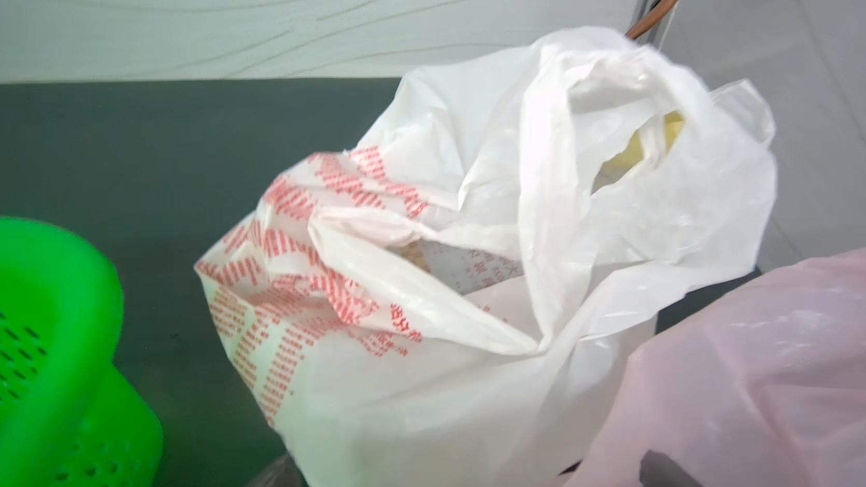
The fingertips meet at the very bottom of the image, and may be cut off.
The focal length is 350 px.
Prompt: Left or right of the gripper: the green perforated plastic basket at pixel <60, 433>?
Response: left

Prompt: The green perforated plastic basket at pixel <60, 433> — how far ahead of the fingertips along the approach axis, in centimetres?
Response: 0.6 centimetres

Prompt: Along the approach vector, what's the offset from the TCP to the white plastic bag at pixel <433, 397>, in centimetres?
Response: 4.4 centimetres

